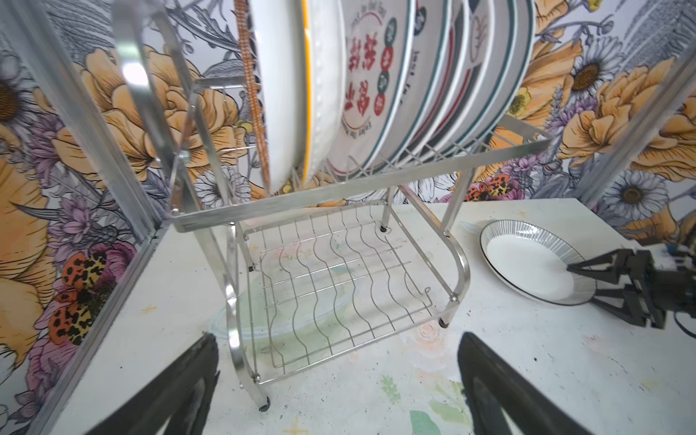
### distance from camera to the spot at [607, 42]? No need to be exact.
Approx. 49cm.

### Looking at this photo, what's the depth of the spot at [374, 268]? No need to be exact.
Approx. 51cm.

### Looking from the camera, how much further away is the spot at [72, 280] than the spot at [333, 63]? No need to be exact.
Approx. 27cm.

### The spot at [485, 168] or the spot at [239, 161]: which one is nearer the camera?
The spot at [239, 161].

